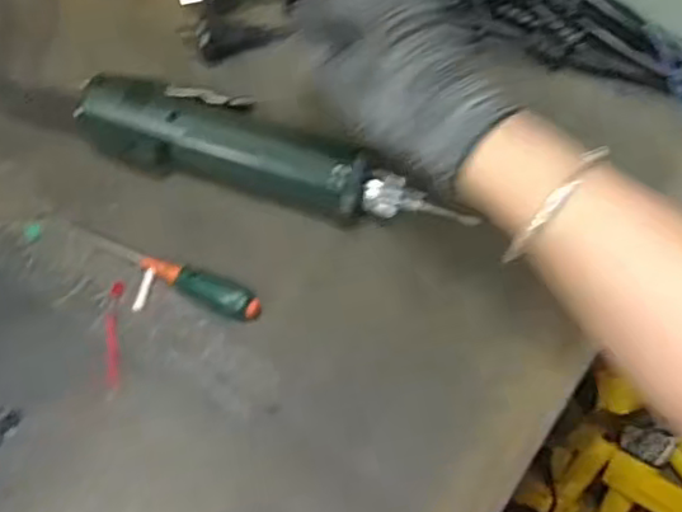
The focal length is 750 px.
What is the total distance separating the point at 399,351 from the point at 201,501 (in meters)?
0.136

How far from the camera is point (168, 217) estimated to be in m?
0.467

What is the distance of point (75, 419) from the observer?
0.398 metres

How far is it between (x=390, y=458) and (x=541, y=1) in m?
0.343

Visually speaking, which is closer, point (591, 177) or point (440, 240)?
point (591, 177)

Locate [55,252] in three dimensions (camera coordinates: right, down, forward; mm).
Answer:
(-172, -2, 444)

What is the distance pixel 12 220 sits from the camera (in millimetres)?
453

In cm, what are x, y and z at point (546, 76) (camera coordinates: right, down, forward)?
(15.0, -13.1, 56.1)

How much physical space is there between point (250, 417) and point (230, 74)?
0.244m

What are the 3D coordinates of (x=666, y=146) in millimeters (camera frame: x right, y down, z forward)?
(226, -76, 542)

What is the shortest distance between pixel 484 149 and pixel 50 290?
256mm

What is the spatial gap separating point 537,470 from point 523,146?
801 mm

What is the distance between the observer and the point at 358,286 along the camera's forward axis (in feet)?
1.483

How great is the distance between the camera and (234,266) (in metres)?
0.452

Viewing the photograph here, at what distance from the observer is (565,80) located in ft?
1.831

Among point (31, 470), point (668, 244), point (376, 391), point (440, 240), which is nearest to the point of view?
point (668, 244)

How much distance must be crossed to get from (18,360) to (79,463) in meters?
0.068

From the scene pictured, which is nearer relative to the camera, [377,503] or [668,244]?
[668,244]

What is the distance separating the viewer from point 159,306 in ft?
1.428

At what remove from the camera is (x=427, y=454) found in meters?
0.416

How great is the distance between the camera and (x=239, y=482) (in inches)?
15.58

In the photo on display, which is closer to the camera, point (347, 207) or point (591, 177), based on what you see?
point (591, 177)

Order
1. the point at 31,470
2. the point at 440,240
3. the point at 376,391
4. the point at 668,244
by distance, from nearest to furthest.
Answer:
the point at 668,244, the point at 31,470, the point at 376,391, the point at 440,240
